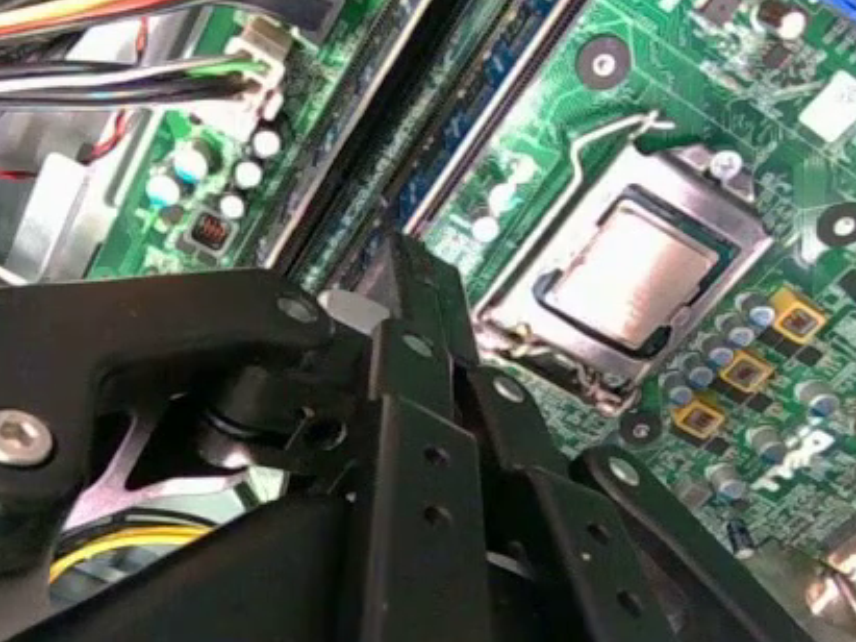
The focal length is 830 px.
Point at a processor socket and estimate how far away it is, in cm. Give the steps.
Position in the image: (596, 299)
Edge pixels: (534, 369), (705, 178)
Size in the image = √((705 − 534)² + (369 − 178)²) = 256 px
Real size ≈ 6.5 cm
Depth = focal length × real size / size in the image = 830 × 6.5 / 256 = 21.1 cm
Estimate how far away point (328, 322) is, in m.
0.122
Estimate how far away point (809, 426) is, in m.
0.235
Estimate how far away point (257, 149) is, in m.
0.185
